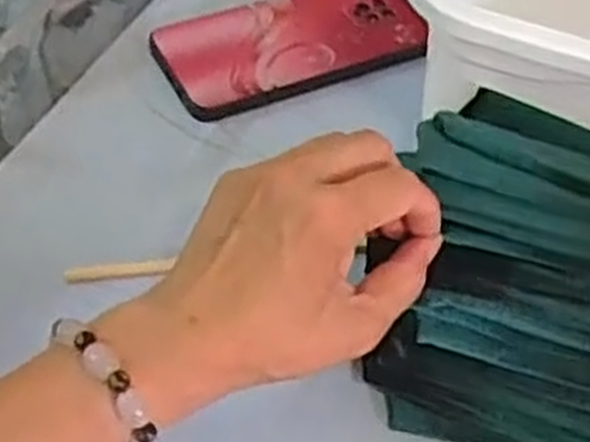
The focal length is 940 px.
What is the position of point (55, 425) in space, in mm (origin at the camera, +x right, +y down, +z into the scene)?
(-83, 71, 339)

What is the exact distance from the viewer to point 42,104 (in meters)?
0.532

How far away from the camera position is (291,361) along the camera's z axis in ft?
1.188

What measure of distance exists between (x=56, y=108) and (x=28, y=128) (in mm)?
18

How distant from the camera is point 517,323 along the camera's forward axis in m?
0.388

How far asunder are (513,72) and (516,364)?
0.138m

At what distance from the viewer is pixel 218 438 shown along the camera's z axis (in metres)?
0.400

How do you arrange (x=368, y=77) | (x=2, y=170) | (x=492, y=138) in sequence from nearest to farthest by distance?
1. (x=492, y=138)
2. (x=2, y=170)
3. (x=368, y=77)

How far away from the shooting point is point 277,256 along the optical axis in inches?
13.75

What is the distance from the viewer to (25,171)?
19.52 inches

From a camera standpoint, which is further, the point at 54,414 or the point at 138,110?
the point at 138,110

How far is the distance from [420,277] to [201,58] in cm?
22.0

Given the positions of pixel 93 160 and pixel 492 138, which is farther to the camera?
pixel 93 160

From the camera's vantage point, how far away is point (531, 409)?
0.393 m

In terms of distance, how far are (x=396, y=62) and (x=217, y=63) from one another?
107 millimetres

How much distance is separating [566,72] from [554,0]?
0.153m

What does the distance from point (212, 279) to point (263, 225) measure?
29 mm

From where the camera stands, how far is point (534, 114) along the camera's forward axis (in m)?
0.438

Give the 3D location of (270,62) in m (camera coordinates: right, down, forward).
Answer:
(-0.013, -0.091, 0.543)

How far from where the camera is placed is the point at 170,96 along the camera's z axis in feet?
1.748

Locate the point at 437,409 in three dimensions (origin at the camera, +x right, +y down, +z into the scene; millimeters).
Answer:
(62, 82, 409)

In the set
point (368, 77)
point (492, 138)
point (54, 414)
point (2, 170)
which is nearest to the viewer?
point (54, 414)
